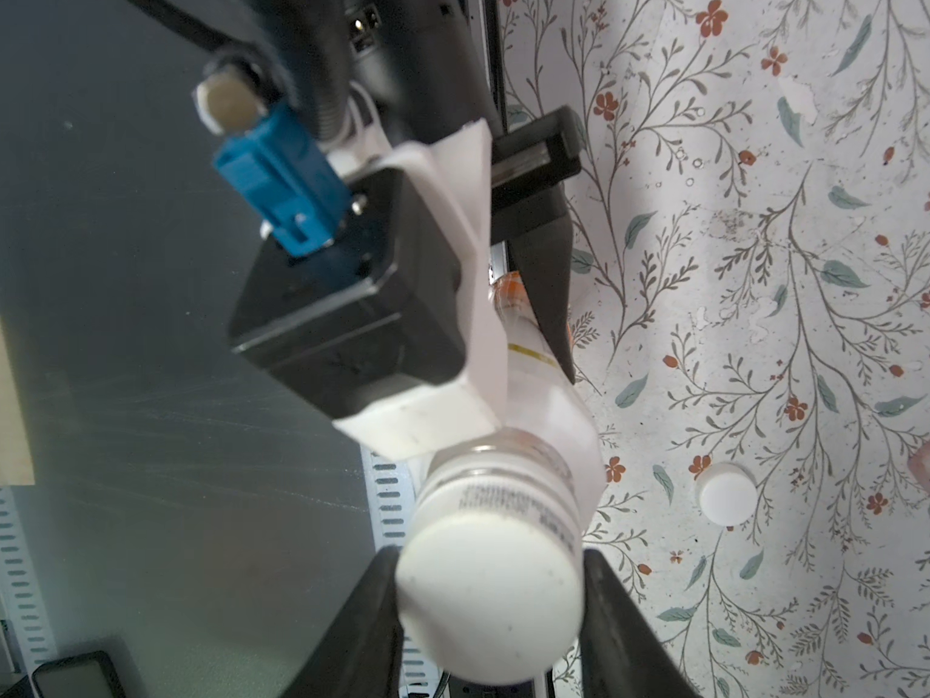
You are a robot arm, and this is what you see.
<question>Tapping the bottle at (489, 576) on its right side as the camera sees it: will that move the bottle at (489, 576) away from the white cap at (727, 493)?
1) yes
2) no</question>
<answer>1</answer>
<question>In a pixel editor, which arrow, right or left, would you hold to drag a marker placed on the white cap at (727, 493) over to the bottle at (489, 576)?
1) right
2) left</question>
<answer>2</answer>
<question>If the camera faces along -z, as in OpenGL, which would have the smaller z coordinate, the bottle at (489, 576) or the white cap at (727, 493)?
1) the bottle
2) the white cap</question>
<answer>2</answer>
